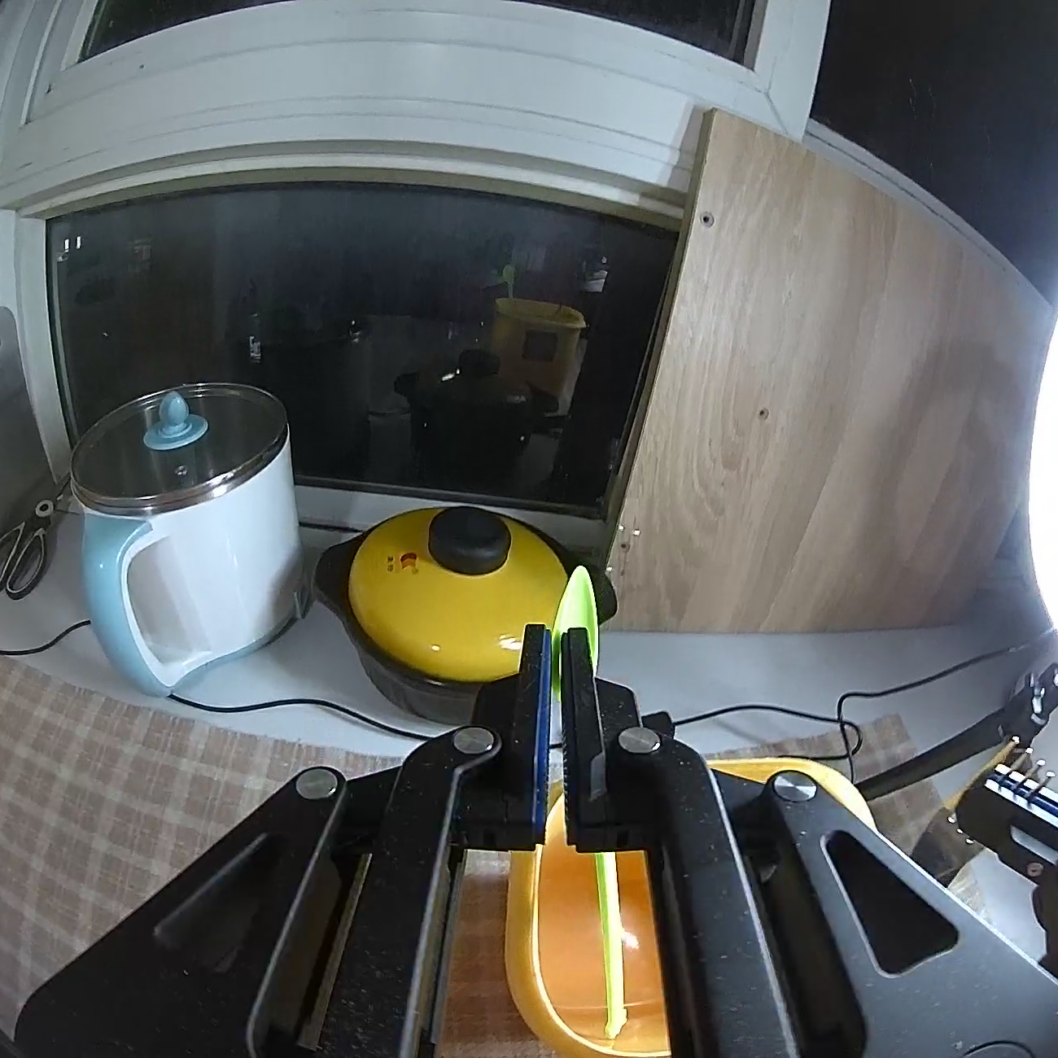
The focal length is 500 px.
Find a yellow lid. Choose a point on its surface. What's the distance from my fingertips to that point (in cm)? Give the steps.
Where the fingertips would meet: pixel (552, 646), depth: about 13.1 cm
Yellow lid: pixel (443, 585), depth: about 27.8 cm
Ahead = object depth - fingertip depth = 27.8 - 13.1 = 14.7 cm
Right of the fingertips: about -6.1 cm
Down from the fingertips: about 0.5 cm
Distance = sqrt(ahead^2 + right^2 + down^2) = sqrt(14.7^2 + (-6.1)^2 + 0.5^2) = 15.9 cm
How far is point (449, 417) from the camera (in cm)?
43.2
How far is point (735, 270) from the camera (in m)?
0.285
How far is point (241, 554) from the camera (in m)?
0.265
